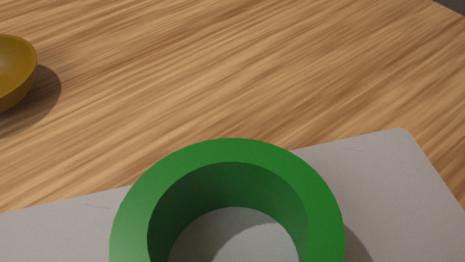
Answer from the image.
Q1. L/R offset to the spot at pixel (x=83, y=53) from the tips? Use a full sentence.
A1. The side-to-side move that centers the gripper on the spot at pixel (x=83, y=53) is 17.0 cm to the left.

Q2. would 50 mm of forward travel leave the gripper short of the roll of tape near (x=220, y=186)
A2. Yes

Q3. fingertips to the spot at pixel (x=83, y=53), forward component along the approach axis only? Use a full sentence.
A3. The forward distance from the fingertips along the gripper's axis to the spot at pixel (x=83, y=53) is 22.8 cm.

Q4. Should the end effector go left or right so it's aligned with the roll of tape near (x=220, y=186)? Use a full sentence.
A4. The side of the gripper that the roll of tape near (x=220, y=186) is on is the left.

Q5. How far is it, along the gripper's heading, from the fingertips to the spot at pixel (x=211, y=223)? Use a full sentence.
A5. Projected onto the approach axis, the distance from the fingertips to the spot at pixel (x=211, y=223) comes to 10.2 cm.

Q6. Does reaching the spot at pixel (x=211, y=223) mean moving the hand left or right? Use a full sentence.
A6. The lateral correction needed for the spot at pixel (x=211, y=223) is to the left.

